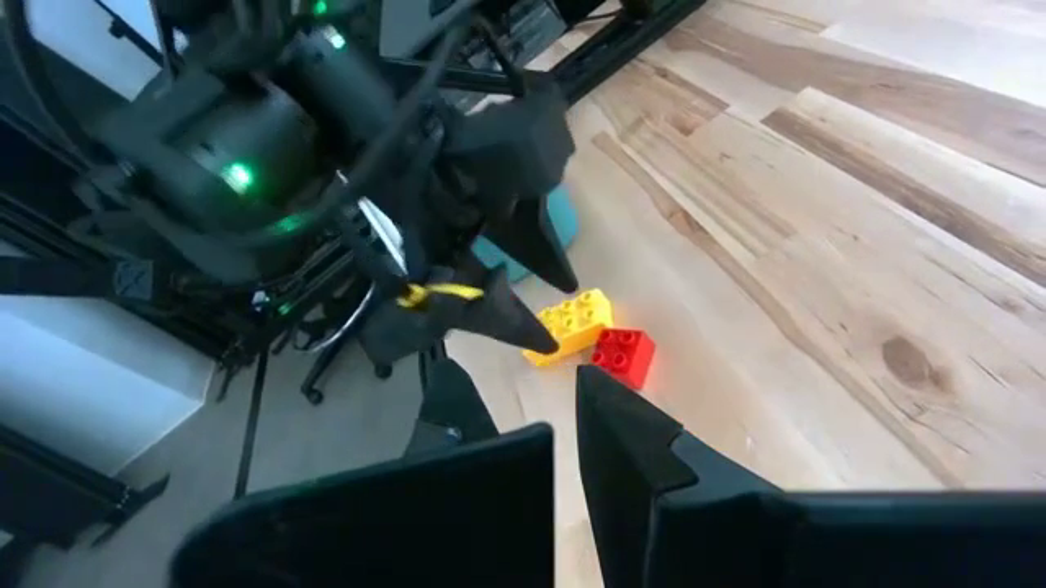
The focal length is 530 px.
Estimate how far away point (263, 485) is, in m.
1.995
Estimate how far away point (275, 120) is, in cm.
20.9
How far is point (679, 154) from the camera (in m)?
0.445
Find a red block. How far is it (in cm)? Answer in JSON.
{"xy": [623, 356], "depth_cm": 32.3}
